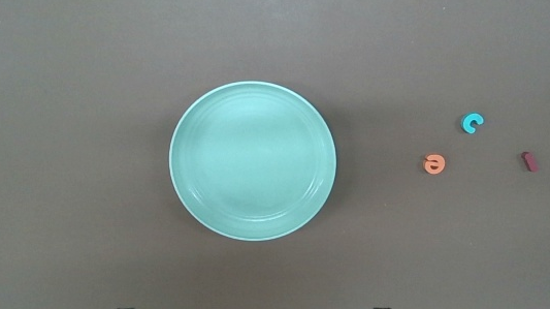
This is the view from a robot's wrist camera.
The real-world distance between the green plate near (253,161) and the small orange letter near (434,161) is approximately twenty-three centimetres.
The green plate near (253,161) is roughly twenty centimetres across.
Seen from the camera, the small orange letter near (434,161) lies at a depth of fifty centimetres.
